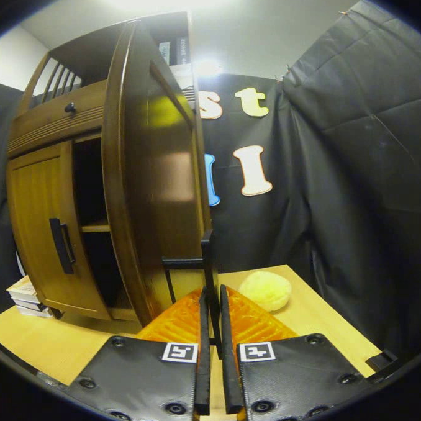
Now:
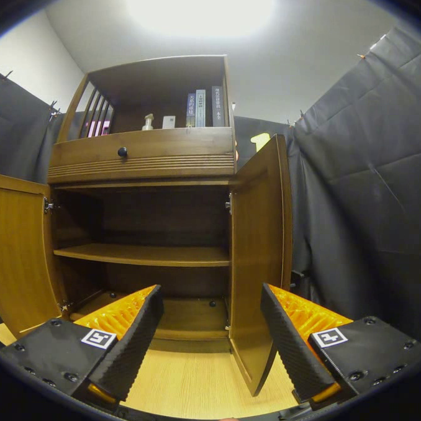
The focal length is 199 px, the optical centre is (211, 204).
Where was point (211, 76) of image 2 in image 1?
[175, 29]
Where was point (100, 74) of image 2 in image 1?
[62, 47]
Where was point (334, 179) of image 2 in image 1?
[330, 129]
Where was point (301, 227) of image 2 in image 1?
[297, 185]
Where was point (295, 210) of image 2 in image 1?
[289, 167]
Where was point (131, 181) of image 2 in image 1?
[80, 136]
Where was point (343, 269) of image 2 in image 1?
[347, 231]
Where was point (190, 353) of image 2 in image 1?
hidden
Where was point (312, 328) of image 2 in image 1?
on the gripper
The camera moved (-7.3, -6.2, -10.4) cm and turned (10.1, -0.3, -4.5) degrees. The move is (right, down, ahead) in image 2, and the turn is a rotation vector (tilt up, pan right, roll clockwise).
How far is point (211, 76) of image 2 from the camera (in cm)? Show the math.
Match in image 1: (175, 29)
Lens distortion: too large to triangulate
Estimated depth ≈ 65.8 cm
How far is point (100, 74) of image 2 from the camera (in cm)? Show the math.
Match in image 1: (62, 47)
Lens distortion: too large to triangulate
Estimated depth ≈ 57.3 cm
